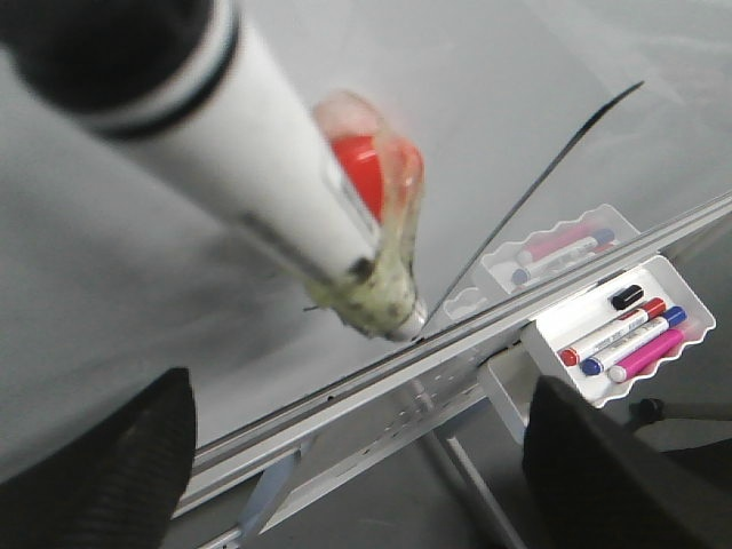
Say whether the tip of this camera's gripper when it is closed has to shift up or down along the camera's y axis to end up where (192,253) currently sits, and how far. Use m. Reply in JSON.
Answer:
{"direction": "up", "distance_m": 0.033}

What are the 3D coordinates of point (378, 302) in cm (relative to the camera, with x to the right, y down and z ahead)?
(0.2, 0.9, 9.6)

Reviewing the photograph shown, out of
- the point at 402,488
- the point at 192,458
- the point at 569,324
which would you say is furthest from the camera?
the point at 402,488

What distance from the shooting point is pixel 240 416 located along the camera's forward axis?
216mm

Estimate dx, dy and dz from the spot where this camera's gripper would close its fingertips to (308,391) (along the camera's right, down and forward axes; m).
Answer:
(-0.024, 0.026, 0.120)

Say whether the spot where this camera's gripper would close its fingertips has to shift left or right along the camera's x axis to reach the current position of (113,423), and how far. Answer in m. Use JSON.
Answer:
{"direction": "left", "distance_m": 0.038}

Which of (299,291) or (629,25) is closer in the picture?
(629,25)

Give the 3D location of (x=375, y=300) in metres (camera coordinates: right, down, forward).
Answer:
(0.002, 0.008, 0.095)

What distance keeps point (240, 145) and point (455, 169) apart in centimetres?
9.6

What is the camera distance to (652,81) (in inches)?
6.24

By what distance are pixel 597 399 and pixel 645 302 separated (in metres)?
0.141

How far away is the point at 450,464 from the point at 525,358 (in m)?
0.645

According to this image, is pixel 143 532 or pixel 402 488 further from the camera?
pixel 402 488

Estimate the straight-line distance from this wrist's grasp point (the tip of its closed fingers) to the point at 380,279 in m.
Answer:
0.039

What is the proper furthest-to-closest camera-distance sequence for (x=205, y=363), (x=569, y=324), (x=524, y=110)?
(x=569, y=324)
(x=205, y=363)
(x=524, y=110)

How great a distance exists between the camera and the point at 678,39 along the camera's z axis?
0.474ft

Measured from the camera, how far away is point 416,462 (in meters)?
1.105

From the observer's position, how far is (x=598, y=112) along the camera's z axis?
6.16 inches

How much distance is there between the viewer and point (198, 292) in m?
0.119

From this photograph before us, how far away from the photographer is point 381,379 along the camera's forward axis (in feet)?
0.905

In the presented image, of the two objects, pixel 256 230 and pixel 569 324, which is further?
pixel 569 324

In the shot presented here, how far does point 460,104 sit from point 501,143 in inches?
1.15

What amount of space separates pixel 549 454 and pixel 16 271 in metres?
0.094

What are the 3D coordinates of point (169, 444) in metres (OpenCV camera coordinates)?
(-0.033, 0.033, 0.097)

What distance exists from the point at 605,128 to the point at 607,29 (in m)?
0.055

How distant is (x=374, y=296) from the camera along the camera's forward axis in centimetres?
9.3

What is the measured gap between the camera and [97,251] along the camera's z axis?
9.1 centimetres
